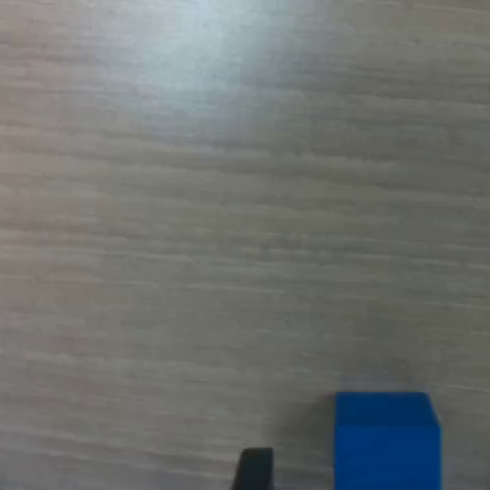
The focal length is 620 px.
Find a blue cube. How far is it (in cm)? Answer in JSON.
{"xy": [387, 438], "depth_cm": 14.7}
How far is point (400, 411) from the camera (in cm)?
15.8
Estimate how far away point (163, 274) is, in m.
0.171
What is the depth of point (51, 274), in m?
0.172
